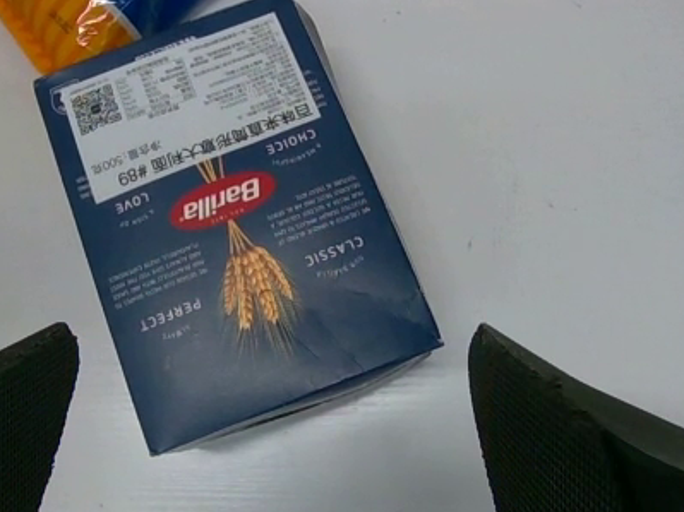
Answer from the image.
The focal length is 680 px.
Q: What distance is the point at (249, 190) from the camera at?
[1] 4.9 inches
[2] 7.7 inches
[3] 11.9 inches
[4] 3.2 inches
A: [3] 11.9 inches
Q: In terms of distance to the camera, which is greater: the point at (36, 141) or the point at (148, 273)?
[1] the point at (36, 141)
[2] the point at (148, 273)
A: [1] the point at (36, 141)
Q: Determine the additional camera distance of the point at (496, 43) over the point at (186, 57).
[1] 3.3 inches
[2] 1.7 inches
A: [1] 3.3 inches
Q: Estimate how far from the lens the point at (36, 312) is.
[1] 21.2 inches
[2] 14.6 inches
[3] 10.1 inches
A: [2] 14.6 inches
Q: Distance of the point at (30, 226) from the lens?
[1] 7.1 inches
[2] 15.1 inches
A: [2] 15.1 inches
